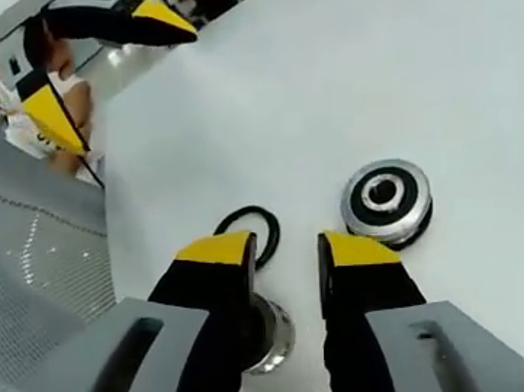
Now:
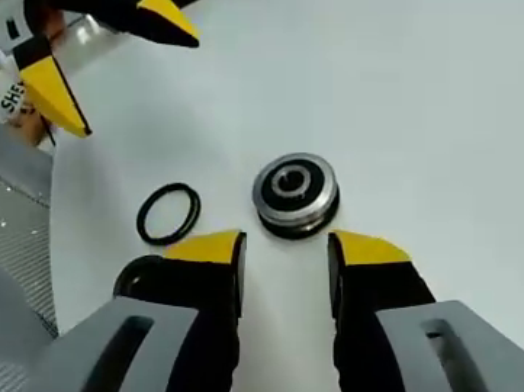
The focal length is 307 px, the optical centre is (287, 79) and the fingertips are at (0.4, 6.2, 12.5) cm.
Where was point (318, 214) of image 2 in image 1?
[414, 225]
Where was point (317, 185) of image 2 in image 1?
[411, 194]
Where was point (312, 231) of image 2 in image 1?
[406, 243]
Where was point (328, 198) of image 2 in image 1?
[423, 207]
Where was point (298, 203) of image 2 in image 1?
[392, 216]
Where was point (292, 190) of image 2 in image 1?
[385, 203]
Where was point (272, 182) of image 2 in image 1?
[361, 195]
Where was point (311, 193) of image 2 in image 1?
[405, 204]
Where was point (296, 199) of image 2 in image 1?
[390, 212]
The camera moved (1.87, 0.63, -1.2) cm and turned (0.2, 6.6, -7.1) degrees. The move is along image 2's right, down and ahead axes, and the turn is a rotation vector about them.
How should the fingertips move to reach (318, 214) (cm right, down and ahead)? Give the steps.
Same point in image 1: (414, 225)
Lens distortion: too large to triangulate
Estimated depth ≈ 12.8 cm
Right of the camera ≈ 1.4 cm
Down from the camera ≈ 6.0 cm
From the fingertips = (right, down, depth) - fingertips = (1.4, 6.0, 12.8) - (0.4, 6.2, 12.5) = (1.0, -0.2, 0.3) cm
Between the fingers? yes
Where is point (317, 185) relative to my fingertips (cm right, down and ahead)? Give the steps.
Same point in image 1: (411, 194)
Lens distortion: too large to triangulate
Estimated depth ≈ 13.7 cm
Right of the camera ≈ 1.4 cm
Down from the camera ≈ 4.9 cm
From the fingertips = (right, down, depth) - fingertips = (1.4, 4.9, 13.7) - (0.4, 6.2, 12.5) = (1.0, -1.3, 1.2) cm
Between the fingers? maybe
